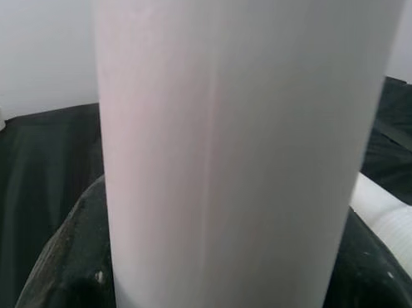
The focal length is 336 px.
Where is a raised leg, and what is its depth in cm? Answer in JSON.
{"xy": [251, 130], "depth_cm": 5.0}
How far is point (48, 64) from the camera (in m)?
0.582
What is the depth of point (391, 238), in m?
0.169
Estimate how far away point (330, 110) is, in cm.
5.0
